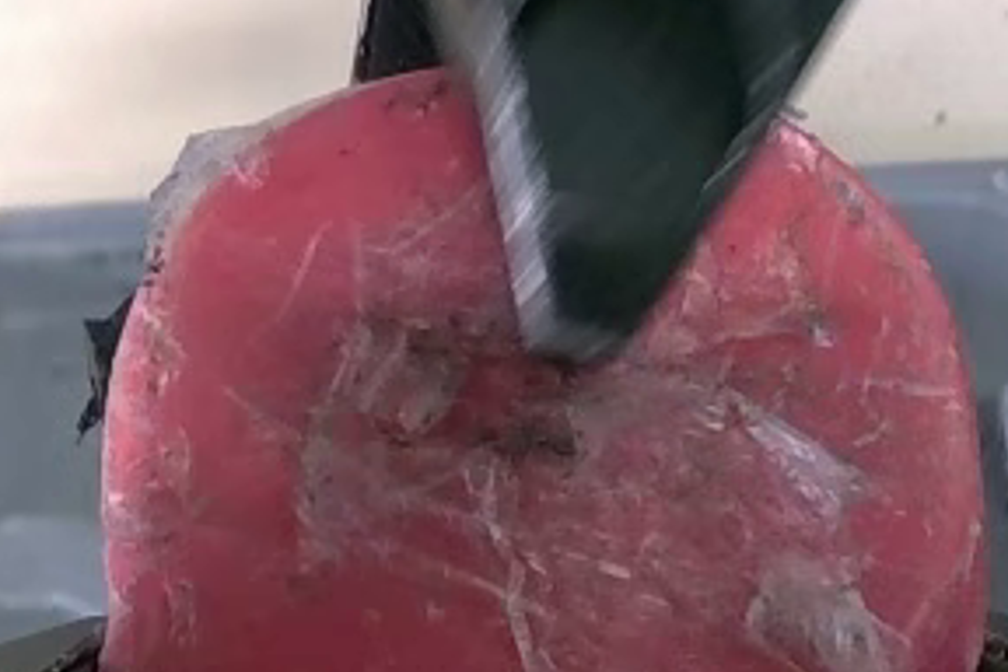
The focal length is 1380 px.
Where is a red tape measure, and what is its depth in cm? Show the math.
Position in the image: (320, 519)
Edge pixels: (103, 495), (981, 495)
Apparent size = 981 - 103 = 878 px
Physical size ≈ 5.8 cm
Distance = focal length * physical size / apparent size = 1380 * 5.8 / 878 = 9.1 cm
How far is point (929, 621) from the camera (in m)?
0.087
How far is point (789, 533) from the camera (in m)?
0.088
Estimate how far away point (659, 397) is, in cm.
9.0
